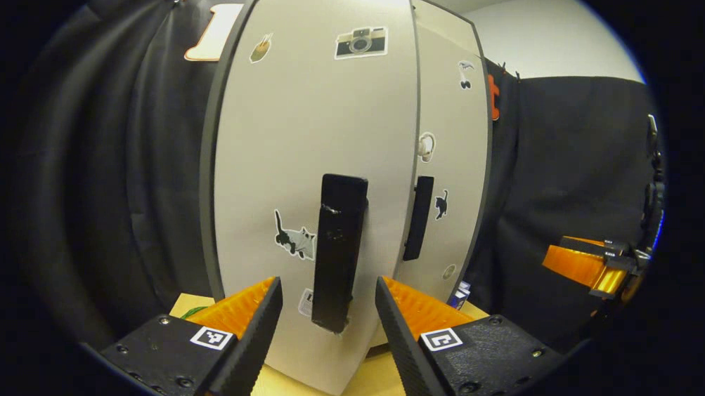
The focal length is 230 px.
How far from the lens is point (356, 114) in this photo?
17.3 cm

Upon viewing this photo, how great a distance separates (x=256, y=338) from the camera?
0.077m

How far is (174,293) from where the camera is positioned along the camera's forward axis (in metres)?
0.570

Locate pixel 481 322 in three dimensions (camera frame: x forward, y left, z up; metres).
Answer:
(0.072, -0.058, -0.063)

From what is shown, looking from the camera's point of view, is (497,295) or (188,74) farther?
(497,295)

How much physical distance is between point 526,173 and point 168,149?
1.504 m

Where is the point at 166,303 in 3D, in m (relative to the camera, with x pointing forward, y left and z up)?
(0.524, 0.665, -0.471)

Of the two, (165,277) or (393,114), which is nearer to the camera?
(393,114)

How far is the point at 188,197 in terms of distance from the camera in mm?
552

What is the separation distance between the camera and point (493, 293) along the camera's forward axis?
0.923 metres

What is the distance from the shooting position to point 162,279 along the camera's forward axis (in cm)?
52.3

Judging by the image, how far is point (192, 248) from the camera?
1.933 feet

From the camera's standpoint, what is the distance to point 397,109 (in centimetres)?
15.8

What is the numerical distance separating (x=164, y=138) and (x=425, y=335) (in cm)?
75.5

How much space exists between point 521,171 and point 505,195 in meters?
0.169

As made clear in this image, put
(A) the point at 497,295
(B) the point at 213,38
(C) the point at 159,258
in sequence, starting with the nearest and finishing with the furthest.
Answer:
(B) the point at 213,38
(C) the point at 159,258
(A) the point at 497,295

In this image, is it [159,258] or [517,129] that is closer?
[159,258]

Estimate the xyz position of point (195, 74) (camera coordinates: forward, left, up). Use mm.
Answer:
(450, 463, 414)

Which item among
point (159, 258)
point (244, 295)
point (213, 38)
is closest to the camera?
point (244, 295)

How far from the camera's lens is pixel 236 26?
21.6 cm

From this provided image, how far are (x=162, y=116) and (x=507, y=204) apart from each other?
1.509 meters

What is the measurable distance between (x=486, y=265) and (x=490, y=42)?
156.7 centimetres

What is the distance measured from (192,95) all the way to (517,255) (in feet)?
4.934
